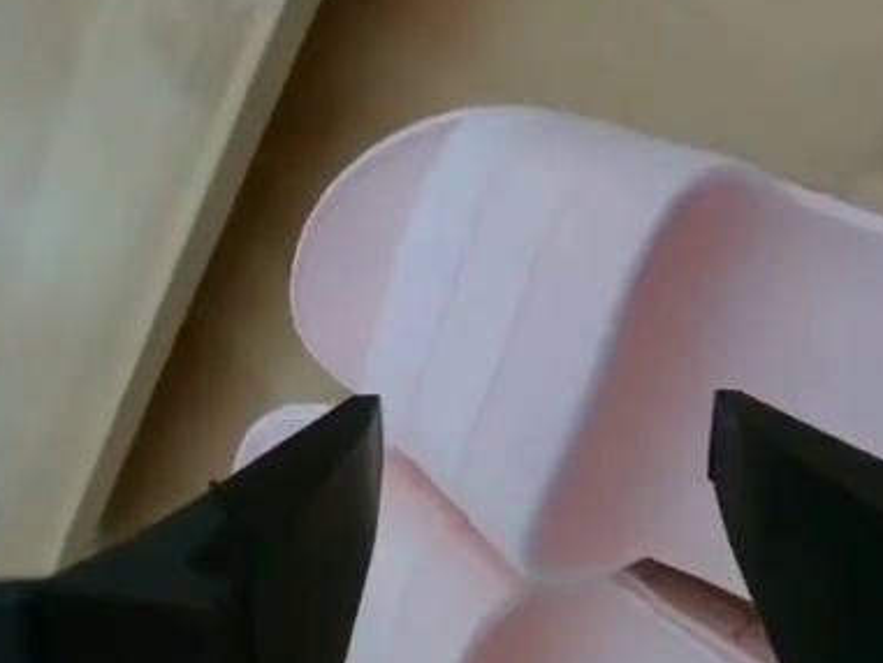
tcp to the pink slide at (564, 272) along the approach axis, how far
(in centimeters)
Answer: I'd say 5.4 centimeters.
